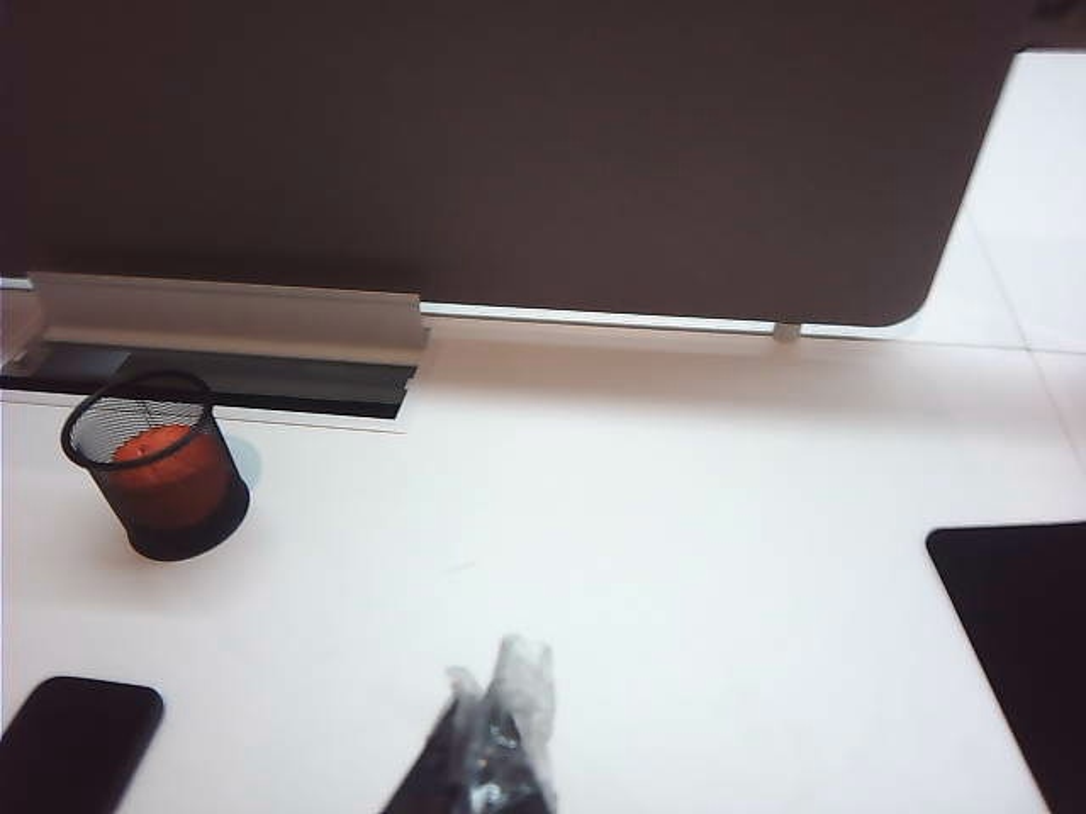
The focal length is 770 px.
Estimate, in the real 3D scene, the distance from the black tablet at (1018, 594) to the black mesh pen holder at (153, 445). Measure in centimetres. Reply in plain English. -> About 56.2 cm.
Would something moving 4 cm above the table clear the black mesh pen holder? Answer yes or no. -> No
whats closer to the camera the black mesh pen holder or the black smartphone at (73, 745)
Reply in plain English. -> Looks like the black smartphone.
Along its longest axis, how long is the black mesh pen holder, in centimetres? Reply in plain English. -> It comes to about 12.7 cm.
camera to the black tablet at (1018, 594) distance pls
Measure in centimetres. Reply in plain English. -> Somewhere near 48.3 cm.
